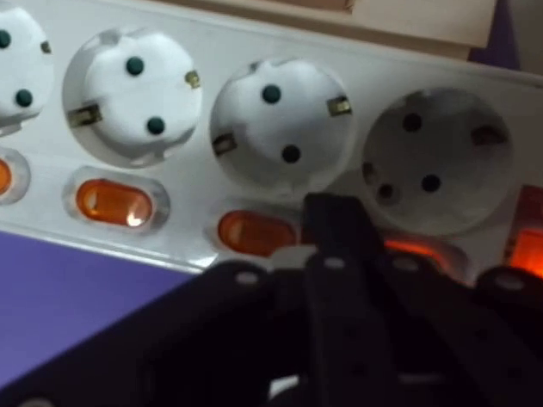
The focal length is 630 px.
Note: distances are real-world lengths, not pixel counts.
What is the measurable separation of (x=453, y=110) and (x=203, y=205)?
0.247 feet

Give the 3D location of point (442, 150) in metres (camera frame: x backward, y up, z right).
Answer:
(-0.188, 0.016, 0.049)

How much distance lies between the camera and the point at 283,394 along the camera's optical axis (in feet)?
0.316

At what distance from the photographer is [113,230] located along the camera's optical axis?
0.592 ft

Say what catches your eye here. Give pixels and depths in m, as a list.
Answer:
- power strip (203, 185): 0.177 m

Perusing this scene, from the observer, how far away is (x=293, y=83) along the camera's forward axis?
0.184 meters

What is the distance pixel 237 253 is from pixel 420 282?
67 millimetres

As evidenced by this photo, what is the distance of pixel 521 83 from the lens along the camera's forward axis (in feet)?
0.547

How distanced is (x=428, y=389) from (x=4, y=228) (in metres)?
0.133

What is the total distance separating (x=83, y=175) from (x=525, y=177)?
120 millimetres

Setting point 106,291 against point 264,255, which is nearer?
point 264,255

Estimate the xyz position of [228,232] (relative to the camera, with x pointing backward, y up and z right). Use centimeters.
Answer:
(-17.8, -0.8, -1.2)

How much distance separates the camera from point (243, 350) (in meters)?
0.123

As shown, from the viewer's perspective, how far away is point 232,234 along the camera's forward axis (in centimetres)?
17.8

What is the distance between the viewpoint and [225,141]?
0.180 metres

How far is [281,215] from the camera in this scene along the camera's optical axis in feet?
0.582

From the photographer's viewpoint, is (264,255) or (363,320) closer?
(363,320)
